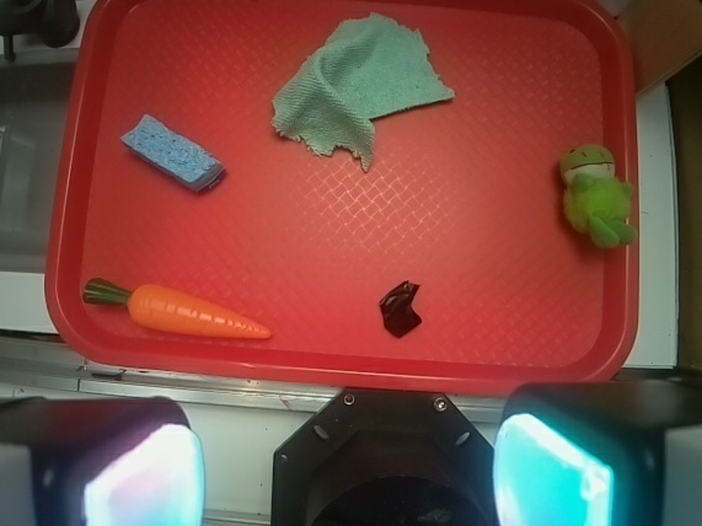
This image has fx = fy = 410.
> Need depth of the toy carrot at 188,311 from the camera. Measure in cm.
26.6 cm
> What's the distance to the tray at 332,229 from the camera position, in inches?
11.2 in
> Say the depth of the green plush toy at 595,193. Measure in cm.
26.3 cm
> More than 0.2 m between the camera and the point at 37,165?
yes
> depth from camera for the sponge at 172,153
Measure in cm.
26.7 cm
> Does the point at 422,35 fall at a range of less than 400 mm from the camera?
yes
